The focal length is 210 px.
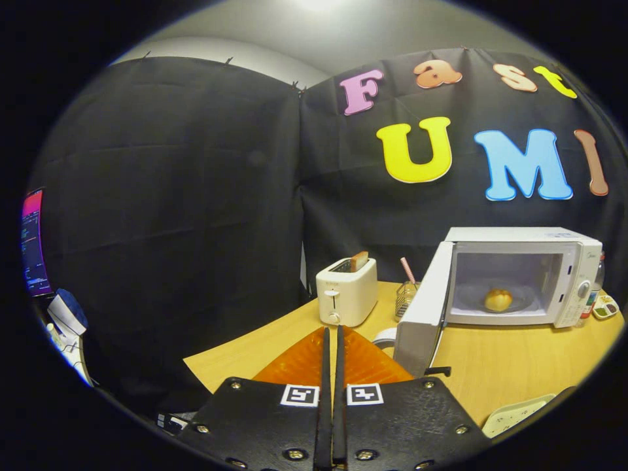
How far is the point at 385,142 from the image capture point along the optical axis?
30.76 inches

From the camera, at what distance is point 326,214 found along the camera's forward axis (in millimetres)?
996

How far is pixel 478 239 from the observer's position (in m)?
0.332

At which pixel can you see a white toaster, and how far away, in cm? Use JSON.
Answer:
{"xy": [347, 292], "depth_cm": 47.2}

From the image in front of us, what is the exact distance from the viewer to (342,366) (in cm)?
8.8

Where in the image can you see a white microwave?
(523, 275)

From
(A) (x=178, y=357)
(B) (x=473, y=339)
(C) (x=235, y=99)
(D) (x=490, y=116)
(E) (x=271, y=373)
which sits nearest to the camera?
(E) (x=271, y=373)

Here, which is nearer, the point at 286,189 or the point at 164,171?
the point at 164,171

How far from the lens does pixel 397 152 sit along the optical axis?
0.754 metres

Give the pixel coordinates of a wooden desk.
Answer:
(500, 367)

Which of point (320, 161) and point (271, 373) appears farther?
point (320, 161)

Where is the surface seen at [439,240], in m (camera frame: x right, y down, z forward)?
(0.454, 0.017, 0.682)

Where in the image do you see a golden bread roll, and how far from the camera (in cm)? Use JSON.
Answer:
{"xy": [498, 299], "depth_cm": 33.2}

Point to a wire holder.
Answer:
(407, 296)

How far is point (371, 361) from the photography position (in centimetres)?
9.0

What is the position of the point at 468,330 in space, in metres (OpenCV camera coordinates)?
(0.351, 0.250, 0.353)

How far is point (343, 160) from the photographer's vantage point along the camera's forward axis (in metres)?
0.918

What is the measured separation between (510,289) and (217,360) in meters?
0.796

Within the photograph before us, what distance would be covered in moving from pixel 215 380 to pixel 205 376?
32mm

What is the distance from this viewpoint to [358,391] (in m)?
0.060

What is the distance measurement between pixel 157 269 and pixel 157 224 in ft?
0.583

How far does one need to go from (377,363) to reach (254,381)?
6.2 cm
